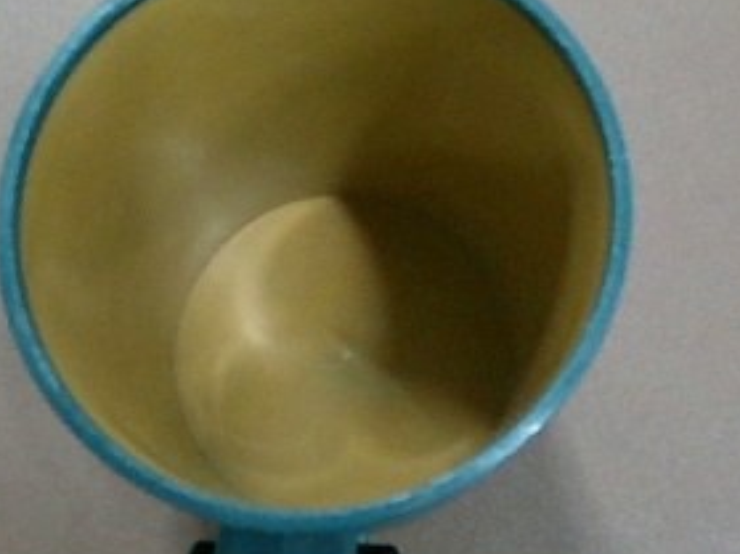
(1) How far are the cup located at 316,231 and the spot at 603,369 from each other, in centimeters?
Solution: 6.8
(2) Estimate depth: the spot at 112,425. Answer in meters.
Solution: 0.133
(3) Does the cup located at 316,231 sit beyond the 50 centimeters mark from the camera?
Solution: No
